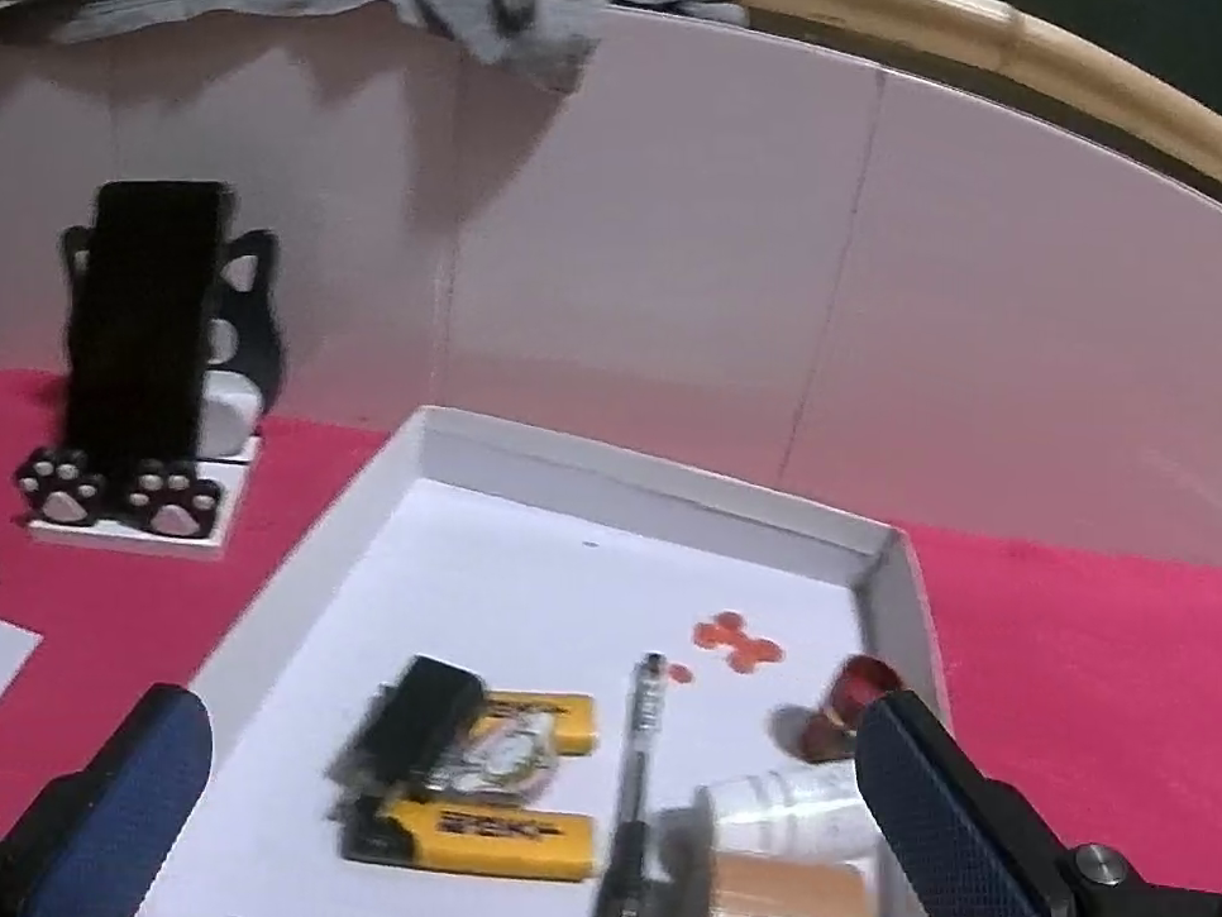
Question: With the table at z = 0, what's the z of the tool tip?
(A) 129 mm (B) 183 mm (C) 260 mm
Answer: (A) 129 mm

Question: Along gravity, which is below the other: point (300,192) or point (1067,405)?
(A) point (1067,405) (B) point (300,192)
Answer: (A) point (1067,405)

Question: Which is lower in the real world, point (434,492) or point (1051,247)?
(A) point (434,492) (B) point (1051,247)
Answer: (A) point (434,492)

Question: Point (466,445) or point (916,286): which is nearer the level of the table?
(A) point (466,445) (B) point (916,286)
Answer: (A) point (466,445)

